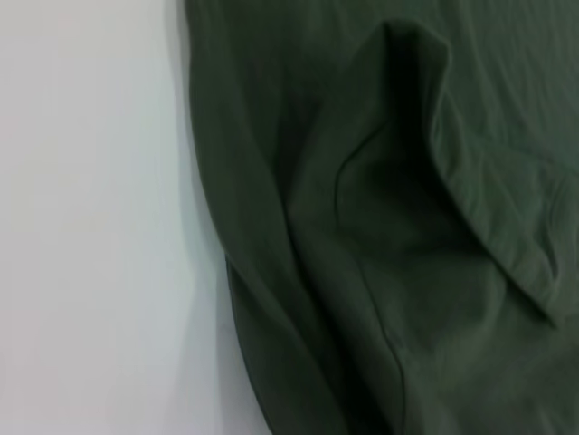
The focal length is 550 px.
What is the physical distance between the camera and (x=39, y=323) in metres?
0.17

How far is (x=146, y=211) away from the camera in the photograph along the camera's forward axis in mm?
203

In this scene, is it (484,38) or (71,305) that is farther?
(484,38)

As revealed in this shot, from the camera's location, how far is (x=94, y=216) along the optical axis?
191 mm

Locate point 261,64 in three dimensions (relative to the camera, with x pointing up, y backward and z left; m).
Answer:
(0.069, -0.243, 0.010)

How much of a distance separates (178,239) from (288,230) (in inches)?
1.63

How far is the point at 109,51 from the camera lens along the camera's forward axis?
8.28 inches

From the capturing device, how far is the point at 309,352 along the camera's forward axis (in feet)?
0.67

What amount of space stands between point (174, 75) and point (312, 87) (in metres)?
0.07

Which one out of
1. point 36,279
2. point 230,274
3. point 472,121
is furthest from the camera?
point 472,121

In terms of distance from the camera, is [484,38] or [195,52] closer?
[195,52]

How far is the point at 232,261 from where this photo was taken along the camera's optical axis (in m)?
0.21

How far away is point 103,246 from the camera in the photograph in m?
0.19

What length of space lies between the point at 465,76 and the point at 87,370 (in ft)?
0.82

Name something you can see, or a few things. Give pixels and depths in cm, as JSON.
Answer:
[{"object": "shirt", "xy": [380, 226], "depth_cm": 23.0}]

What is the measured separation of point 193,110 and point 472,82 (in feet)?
0.57

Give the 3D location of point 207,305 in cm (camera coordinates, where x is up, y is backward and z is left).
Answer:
(-3.2, -20.7, 2.8)

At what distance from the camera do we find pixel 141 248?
19.8 centimetres
